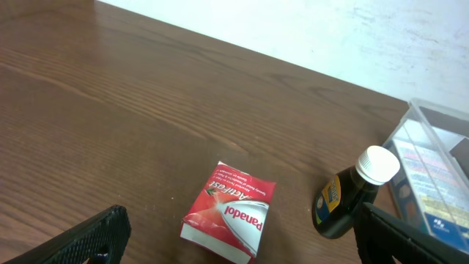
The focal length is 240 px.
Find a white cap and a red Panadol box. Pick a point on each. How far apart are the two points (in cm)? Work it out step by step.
White cap: at (378, 166), depth ~ 20.2 cm
Red Panadol box: at (223, 220), depth ~ 21.7 cm
Gap in the image plane ~ 14.3 cm
Depth gap = 21.7 - 20.2 = 1.5 cm
Distance = sqrt(gap in the image plane**2 + depth gap**2) = sqrt(14.3**2 + 1.5**2) = 14.4 cm
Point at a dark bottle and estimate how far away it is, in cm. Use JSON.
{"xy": [350, 190], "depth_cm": 22.3}
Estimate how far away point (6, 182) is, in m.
0.23
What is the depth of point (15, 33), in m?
0.43
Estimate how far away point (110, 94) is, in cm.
36.4
